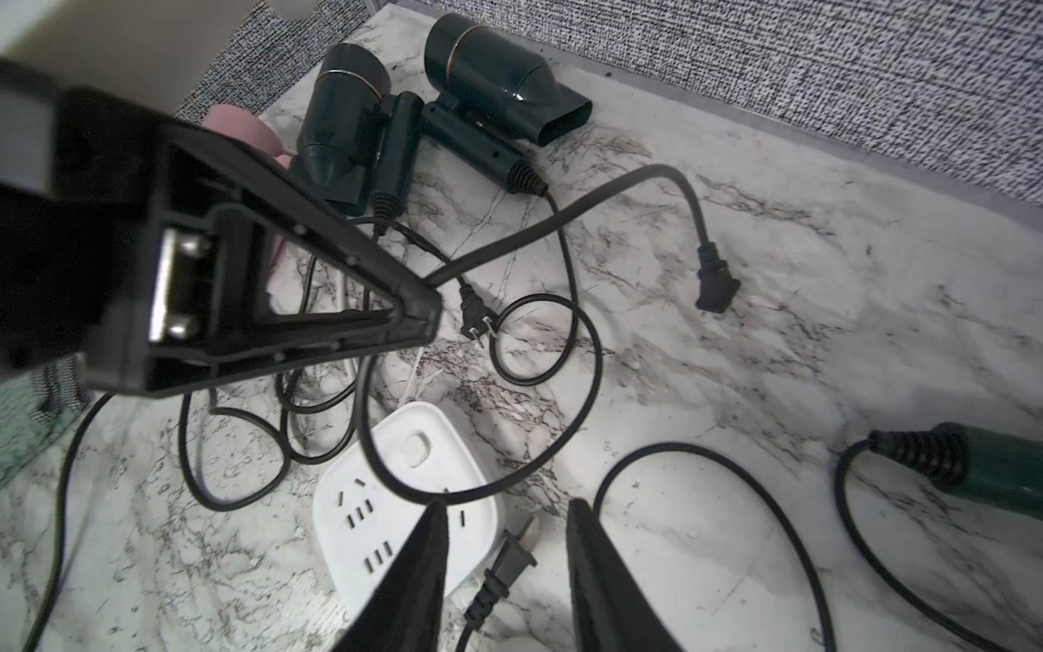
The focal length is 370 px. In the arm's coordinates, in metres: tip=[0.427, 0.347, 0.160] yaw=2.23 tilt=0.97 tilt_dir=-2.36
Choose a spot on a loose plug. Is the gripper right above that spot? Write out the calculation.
Loose plug: pixel (510, 559)
Where the gripper would land: (551, 526)
Offset right in the image ≈ -0.022 m
Offset up in the image ≈ -0.015 m
Image right, in the arm's axes = (cos(yaw), sin(yaw)) = (cos(2.23), sin(2.23)) = (-0.612, 0.790)
Image up, in the arm's axes = (-sin(yaw), cos(yaw)) = (-0.790, -0.612)
Move = offset right × image right + offset up × image up = -0.022 × (-0.612, 0.790) + (-0.015) × (-0.790, -0.612) = (0.025, -0.008) m
Target = tip + move = (0.427, 0.347) + (0.025, -0.008) = (0.452, 0.339) m
Distance to move = √(0.025² + (-0.008)²) = 0.026 m
Lined up (within 0.02 m)? 0.026 ≥ 0.02, so no
